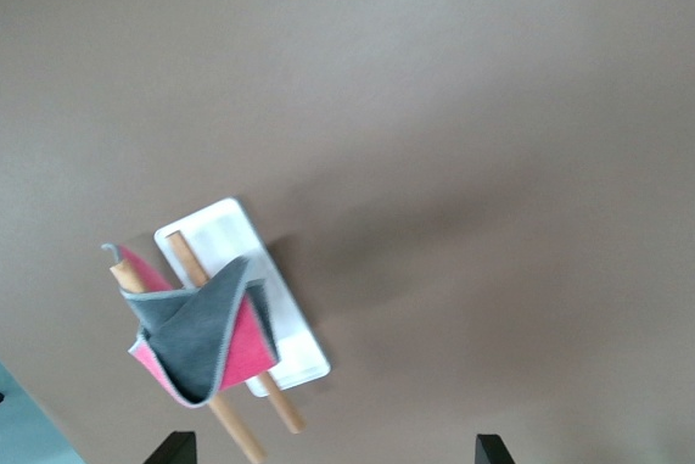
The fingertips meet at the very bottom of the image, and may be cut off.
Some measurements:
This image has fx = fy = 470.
1. In this image, how far are the gripper's fingertips from the towel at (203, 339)?
Roughly 11.2 in
